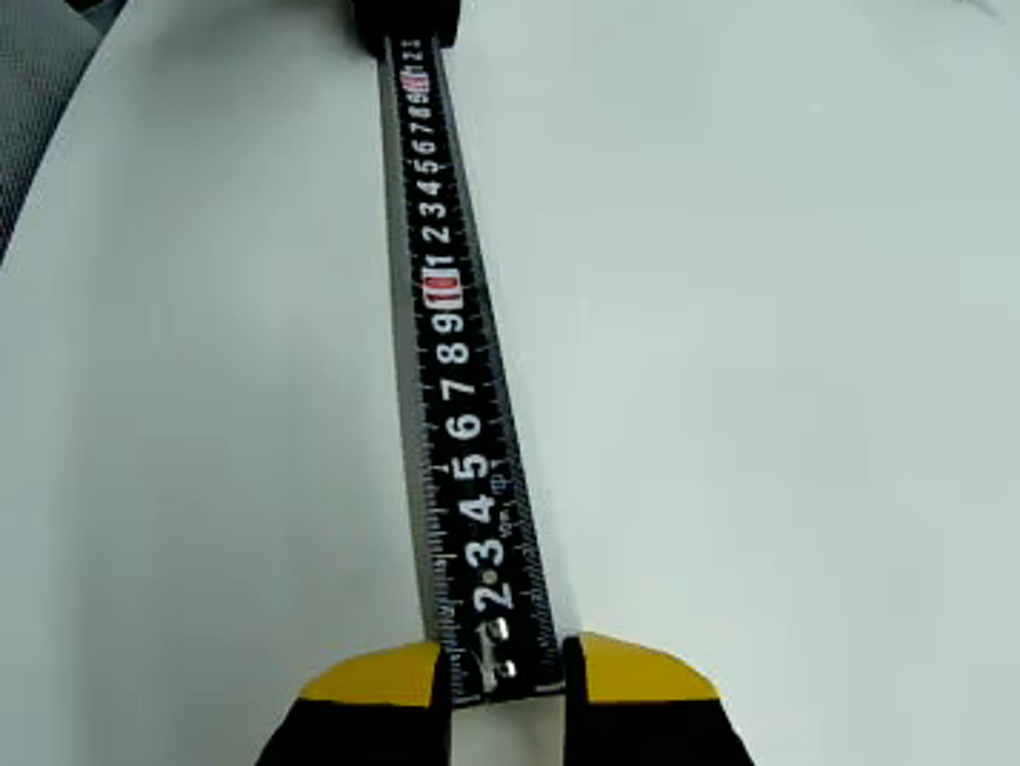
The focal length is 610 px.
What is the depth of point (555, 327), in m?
0.166
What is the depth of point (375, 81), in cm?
22.7
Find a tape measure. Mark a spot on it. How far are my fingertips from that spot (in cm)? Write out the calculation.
Where the fingertips would meet: at (528, 617), depth ≈ 12.5 cm
Tape measure: at (475, 521), depth ≈ 13.3 cm
Forward = object depth - fingertip depth = 13.3 - 12.5 = 0.8 cm
Right of the fingertips ≈ -1.2 cm
Down from the fingertips ≈ -2.1 cm
Total distance = √(forward² + right² + down²) = √(0.8² + (-1.2)² + (-2.1)²) = 2.5 cm
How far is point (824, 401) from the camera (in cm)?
15.3
